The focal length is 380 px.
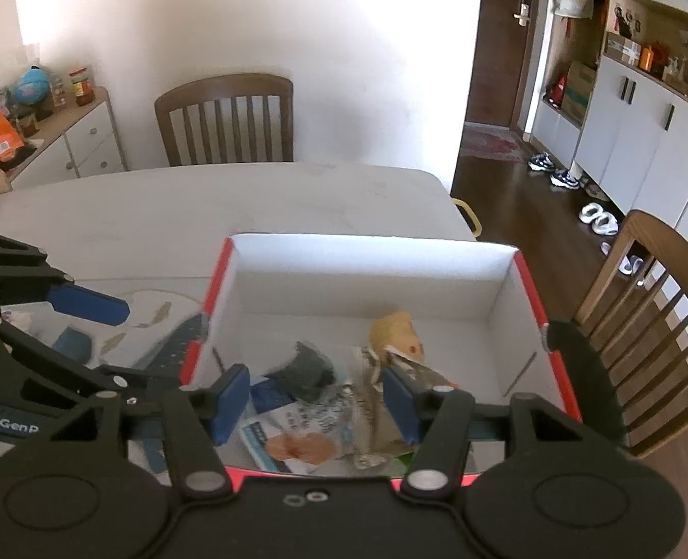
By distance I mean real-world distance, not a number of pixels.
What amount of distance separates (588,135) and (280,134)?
202.7cm

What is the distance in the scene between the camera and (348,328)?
1.325 feet

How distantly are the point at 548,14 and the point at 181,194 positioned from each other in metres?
2.913

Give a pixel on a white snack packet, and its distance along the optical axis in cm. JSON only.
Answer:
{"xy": [296, 440], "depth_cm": 29.6}

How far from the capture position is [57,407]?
3.98 inches

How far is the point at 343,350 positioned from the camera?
384 mm

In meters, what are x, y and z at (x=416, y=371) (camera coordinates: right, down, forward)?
(0.055, 0.069, 0.275)

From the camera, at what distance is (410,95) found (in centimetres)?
118.9

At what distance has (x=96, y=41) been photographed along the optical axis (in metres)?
0.908

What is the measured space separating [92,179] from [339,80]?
2.791ft

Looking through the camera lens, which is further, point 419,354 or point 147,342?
point 147,342

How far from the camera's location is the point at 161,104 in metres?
1.004

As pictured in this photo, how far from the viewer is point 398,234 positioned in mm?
529

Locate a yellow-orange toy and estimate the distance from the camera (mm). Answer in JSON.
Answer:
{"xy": [397, 334], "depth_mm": 336}

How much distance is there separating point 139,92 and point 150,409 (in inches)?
55.16

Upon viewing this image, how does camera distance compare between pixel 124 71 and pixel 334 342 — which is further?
pixel 124 71

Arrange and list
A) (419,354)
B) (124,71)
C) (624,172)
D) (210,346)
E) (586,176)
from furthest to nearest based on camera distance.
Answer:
(586,176) → (624,172) → (124,71) → (419,354) → (210,346)

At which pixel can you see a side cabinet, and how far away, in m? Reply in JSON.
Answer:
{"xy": [74, 136], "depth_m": 0.902}

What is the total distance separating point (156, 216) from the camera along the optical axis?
21.56 inches

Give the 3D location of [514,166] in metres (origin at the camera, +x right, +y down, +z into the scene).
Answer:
(1.225, -0.806, 2.418)
